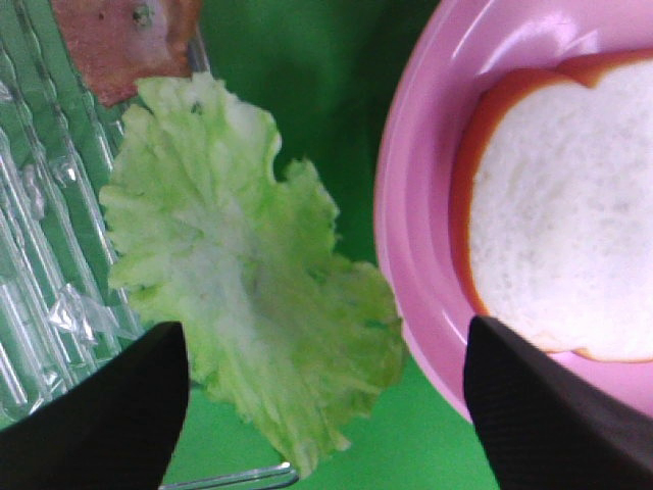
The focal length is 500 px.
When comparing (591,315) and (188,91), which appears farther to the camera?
(591,315)

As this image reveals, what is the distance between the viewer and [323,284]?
113mm

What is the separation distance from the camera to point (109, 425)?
80 millimetres

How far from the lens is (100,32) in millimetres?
159

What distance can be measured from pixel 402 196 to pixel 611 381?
0.112 metres

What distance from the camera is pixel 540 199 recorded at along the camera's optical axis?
0.156 metres

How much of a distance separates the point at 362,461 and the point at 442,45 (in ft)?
0.550

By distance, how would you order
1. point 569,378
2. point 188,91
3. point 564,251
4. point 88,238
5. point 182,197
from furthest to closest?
1. point 88,238
2. point 564,251
3. point 182,197
4. point 188,91
5. point 569,378

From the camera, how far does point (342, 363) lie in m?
0.119

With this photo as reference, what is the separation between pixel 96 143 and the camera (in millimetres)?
172

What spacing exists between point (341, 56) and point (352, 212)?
5.3 cm

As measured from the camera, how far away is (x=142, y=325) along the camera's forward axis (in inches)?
7.52

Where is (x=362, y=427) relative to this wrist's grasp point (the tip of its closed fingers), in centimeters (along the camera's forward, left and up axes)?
(8.8, -1.6, -5.3)

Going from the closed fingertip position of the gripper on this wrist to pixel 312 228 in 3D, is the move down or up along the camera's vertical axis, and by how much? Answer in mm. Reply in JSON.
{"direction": "up", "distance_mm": 31}

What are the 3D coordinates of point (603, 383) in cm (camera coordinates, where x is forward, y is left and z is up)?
(19.1, -10.5, -6.0)

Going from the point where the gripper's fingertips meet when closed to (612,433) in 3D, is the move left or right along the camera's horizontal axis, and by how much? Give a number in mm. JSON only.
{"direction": "right", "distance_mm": 41}

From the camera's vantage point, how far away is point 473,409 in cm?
11.5

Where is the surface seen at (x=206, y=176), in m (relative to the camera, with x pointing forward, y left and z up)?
(0.125, 0.029, 0.012)

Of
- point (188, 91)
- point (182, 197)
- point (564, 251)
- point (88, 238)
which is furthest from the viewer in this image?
point (88, 238)

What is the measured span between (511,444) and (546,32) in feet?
0.397

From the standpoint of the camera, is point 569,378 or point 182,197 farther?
point 182,197

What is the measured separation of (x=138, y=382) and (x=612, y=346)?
0.154 metres

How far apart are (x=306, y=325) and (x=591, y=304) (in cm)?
10.2

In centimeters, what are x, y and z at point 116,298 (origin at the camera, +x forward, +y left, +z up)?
(18.8, 7.7, -2.8)

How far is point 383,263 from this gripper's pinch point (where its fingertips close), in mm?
42

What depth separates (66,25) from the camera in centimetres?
15.9

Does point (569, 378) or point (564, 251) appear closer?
point (569, 378)
